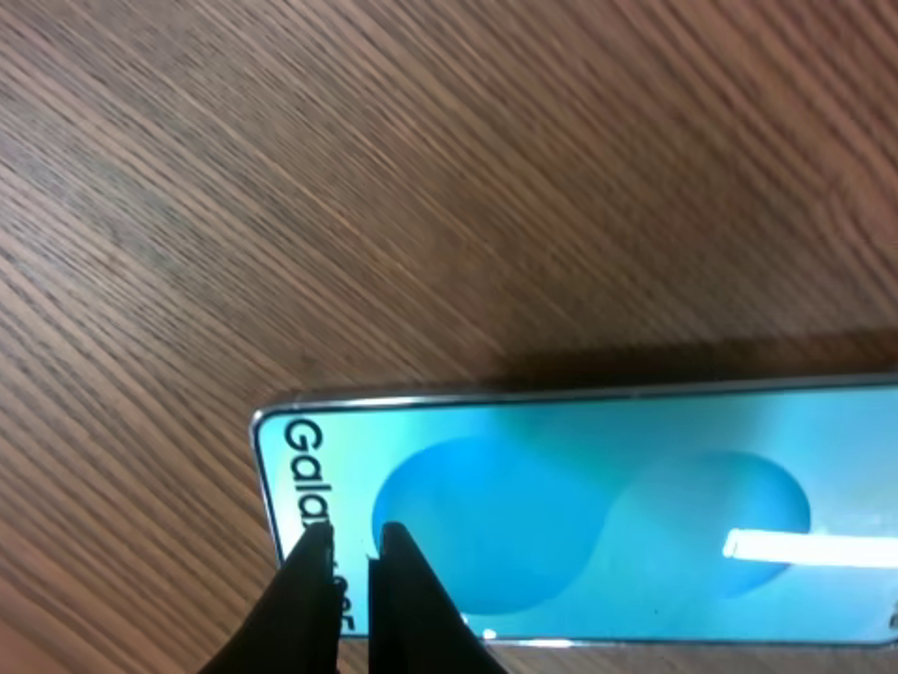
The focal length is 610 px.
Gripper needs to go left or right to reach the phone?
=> right
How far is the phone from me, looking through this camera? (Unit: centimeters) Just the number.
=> 13.1
